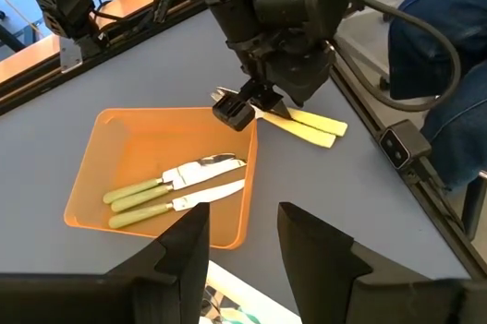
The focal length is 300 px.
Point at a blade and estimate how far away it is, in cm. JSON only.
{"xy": [213, 194], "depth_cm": 43.3}
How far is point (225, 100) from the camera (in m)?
0.385
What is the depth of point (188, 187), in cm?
45.3
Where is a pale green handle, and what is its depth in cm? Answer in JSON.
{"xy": [125, 219], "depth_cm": 45.0}
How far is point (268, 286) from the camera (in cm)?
37.2
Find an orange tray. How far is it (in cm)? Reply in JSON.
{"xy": [148, 139], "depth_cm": 50.8}
